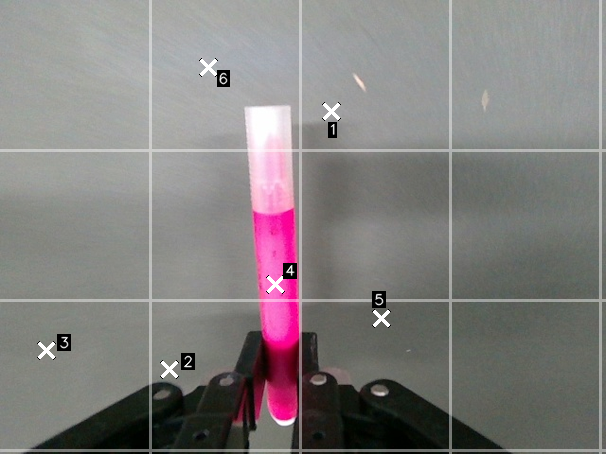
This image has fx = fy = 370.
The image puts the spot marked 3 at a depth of 204 mm.
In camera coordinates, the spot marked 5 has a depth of 191 mm.
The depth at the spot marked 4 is 130 mm.
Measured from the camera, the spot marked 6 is 159 mm away.
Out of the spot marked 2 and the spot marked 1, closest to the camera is the spot marked 1.
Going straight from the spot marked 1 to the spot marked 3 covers 202 mm.
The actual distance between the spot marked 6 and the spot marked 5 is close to 146 mm.
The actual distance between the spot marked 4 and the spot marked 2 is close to 116 mm.
